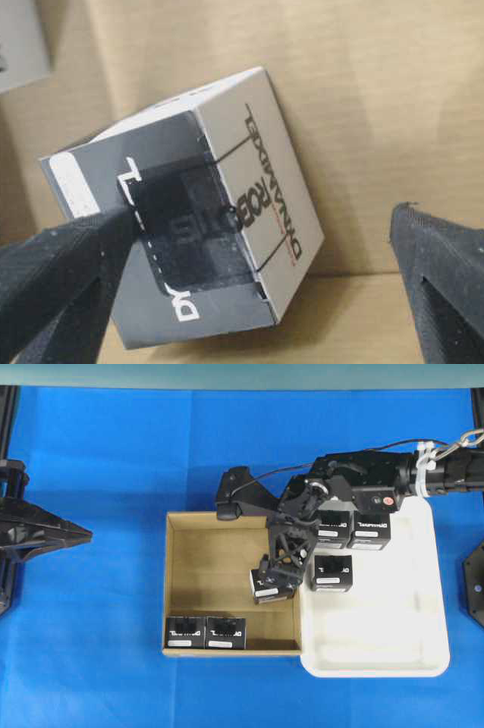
Give me the range from the camera to the box near (201, 213). Measure in m. Leave out the unit. 0.146
Given the spot at (3, 144) and the spot at (236, 219), return the one farther from the camera. spot at (3, 144)
Could you figure out which of the spot at (212, 102) and the spot at (405, 15) is farther away? spot at (405, 15)
If you measured from the camera, how much farther would the spot at (447, 133) be than the spot at (442, 346) (m)? Leave out the unit. 0.047
What depth does the camera see the spot at (349, 78) at (m)? Leave out the unit. 0.178
